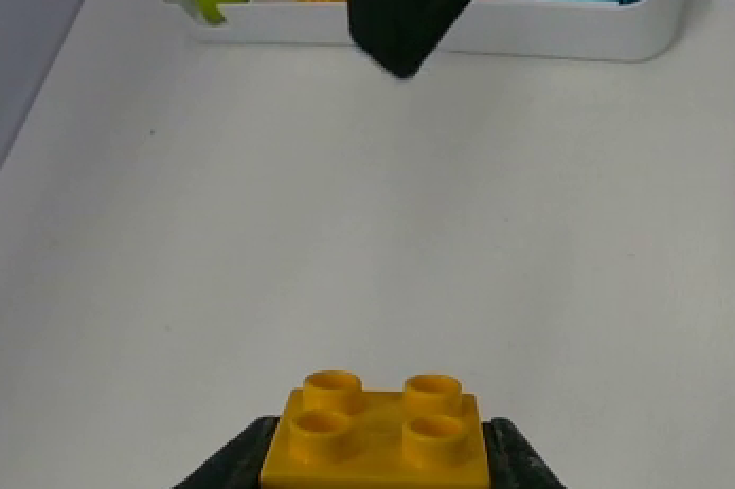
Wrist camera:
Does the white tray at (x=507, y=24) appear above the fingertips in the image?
yes
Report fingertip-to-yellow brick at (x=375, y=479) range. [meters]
0.039
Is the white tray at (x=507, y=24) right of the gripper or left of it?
right
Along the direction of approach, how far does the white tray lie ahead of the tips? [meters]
0.332
